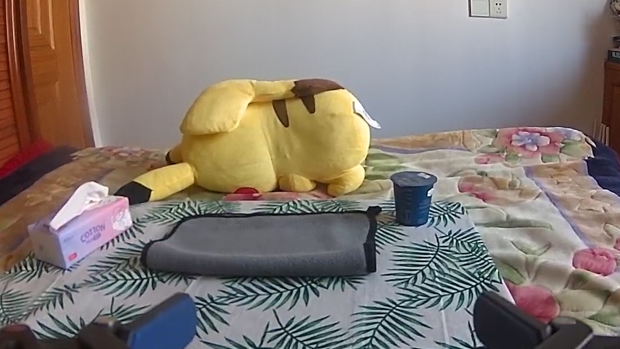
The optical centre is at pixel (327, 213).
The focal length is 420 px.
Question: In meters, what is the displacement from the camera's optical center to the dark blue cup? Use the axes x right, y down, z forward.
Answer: (0.106, -0.016, 0.586)

